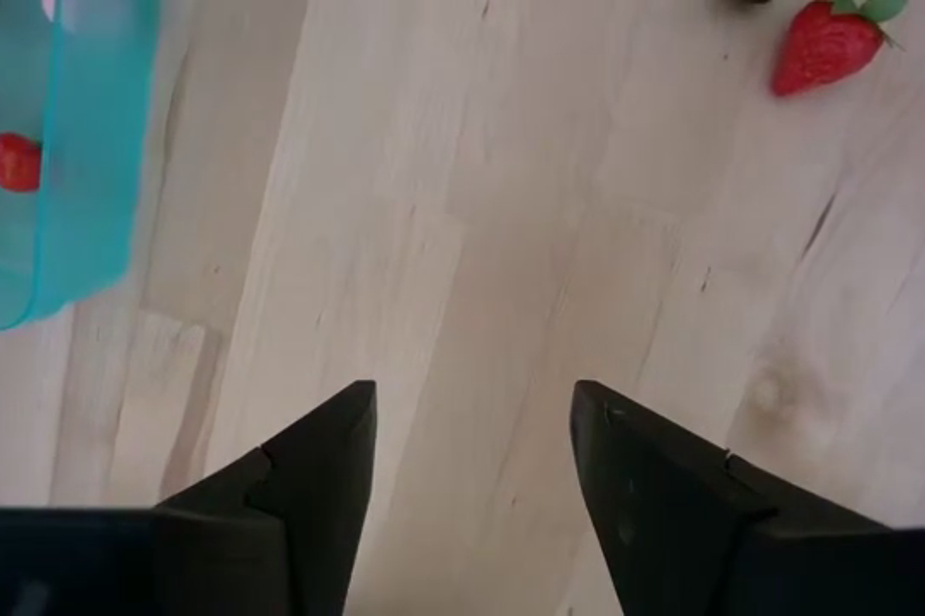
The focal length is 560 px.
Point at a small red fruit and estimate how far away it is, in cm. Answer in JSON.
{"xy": [14, 153], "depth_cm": 24.2}
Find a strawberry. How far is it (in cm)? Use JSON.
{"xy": [836, 36], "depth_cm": 20.5}
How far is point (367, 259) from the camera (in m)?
0.255
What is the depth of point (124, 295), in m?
0.264
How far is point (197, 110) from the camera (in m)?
0.248
